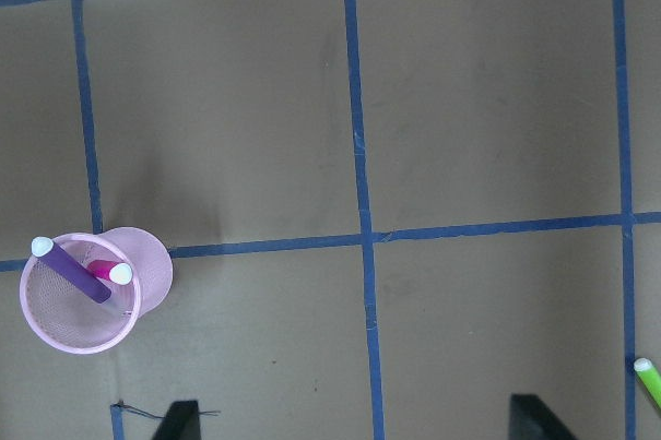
In this image, how far are the gripper's fingertips from the pink pen seen at 102,270 in cm?
Answer:
29.6
To center the purple pen seen at 72,270 on the gripper's axis, what sideways and vertical motion is required in cm?
Answer:
19.2 to the left, then 0.1 up
How far in front of the tool tip does the purple pen seen at 72,270 sit along the gripper's pointing direction, ignoring sideways offset in cm?
Answer:
21.8
how far till the fingertips are even with the cup seen at 65,329
Use cm.
Answer:
23.0
Relative to my fingertips, how far to the side is the cup seen at 65,329 in cm?
Answer:
20.6 to the left
